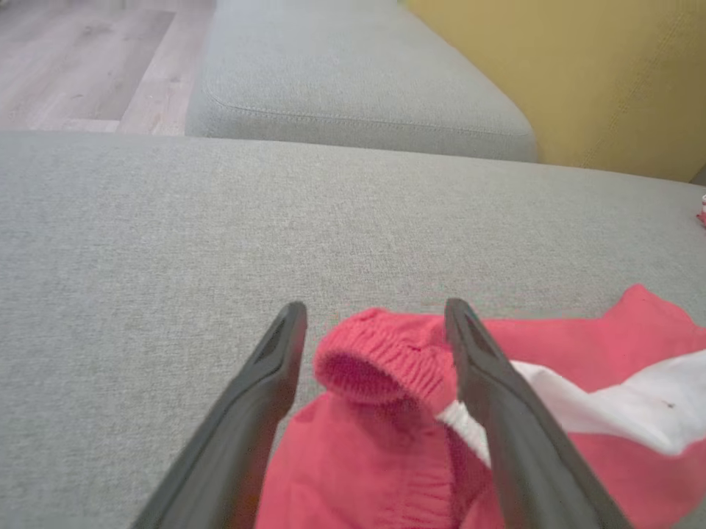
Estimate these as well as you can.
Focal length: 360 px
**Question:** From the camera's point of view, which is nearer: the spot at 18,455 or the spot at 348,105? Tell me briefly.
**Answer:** Should be the spot at 18,455.

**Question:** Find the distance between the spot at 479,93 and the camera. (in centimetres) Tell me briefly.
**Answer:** It's 61.6 cm away.

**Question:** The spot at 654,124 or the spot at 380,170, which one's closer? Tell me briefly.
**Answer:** The spot at 380,170 is nearer the lens.

